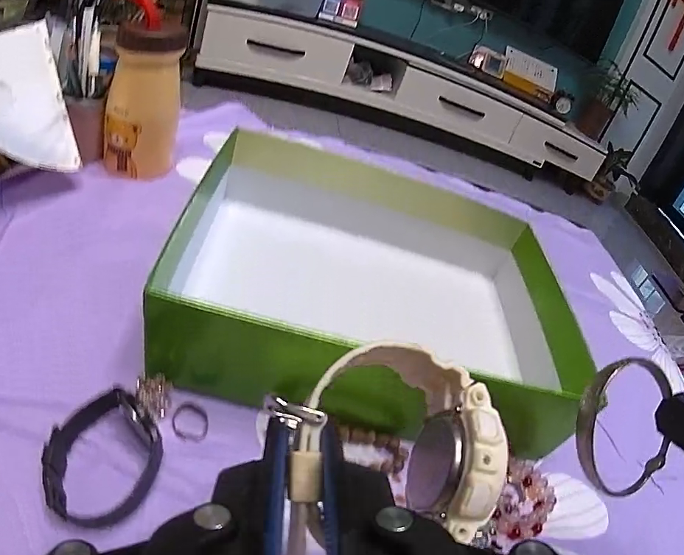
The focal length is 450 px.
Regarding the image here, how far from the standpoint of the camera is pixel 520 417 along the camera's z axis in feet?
0.816

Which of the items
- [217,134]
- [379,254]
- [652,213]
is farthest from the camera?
[652,213]

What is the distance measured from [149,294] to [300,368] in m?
0.082

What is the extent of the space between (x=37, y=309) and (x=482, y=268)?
15.09 inches

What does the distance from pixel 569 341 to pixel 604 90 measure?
241.8 centimetres

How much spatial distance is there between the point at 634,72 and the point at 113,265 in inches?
109.80

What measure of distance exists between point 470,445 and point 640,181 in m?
3.163

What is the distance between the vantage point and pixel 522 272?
386 millimetres

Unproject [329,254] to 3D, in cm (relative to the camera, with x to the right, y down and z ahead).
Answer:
(-1.1, -1.9, 37.8)

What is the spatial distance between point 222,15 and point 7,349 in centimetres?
169.7

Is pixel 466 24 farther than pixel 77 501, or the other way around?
pixel 466 24

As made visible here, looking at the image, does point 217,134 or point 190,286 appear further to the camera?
point 217,134

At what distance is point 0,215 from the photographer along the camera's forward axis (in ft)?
0.939

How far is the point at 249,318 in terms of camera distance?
0.202 meters

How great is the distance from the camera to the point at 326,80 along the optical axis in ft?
5.770

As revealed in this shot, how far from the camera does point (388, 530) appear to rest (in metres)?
0.071

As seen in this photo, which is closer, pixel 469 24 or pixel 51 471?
pixel 51 471

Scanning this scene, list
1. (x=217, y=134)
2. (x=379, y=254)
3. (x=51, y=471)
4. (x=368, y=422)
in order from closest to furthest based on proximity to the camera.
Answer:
(x=51, y=471) < (x=368, y=422) < (x=379, y=254) < (x=217, y=134)

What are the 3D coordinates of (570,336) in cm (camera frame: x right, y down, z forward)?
(16.7, 3.9, 29.7)

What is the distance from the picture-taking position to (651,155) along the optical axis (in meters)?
2.367

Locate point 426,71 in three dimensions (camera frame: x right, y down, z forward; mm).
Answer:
(368, -875, 1757)

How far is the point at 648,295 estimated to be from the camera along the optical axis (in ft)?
5.912

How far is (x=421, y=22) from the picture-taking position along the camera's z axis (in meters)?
1.891
